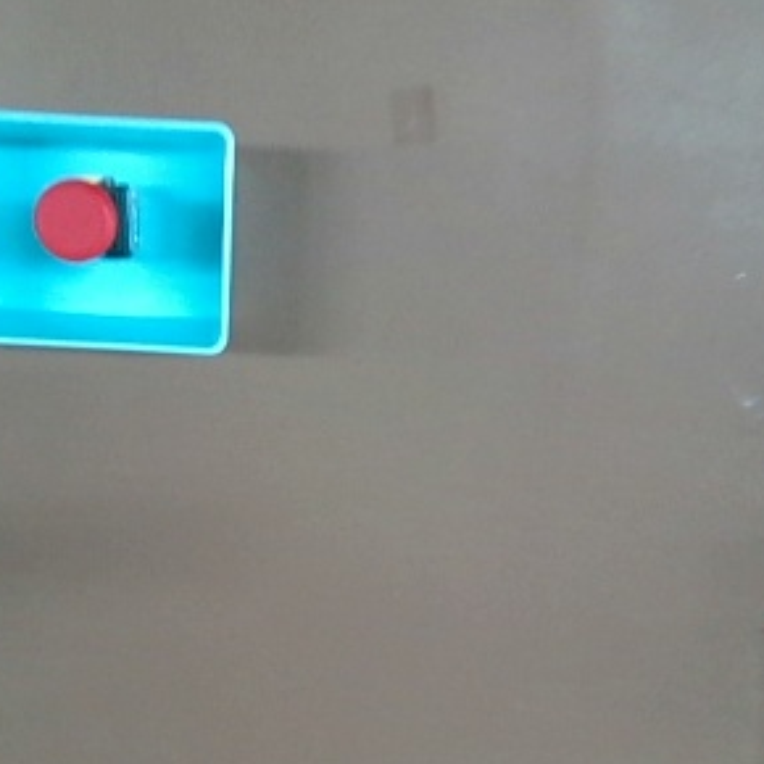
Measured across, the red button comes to 1.5 inches.
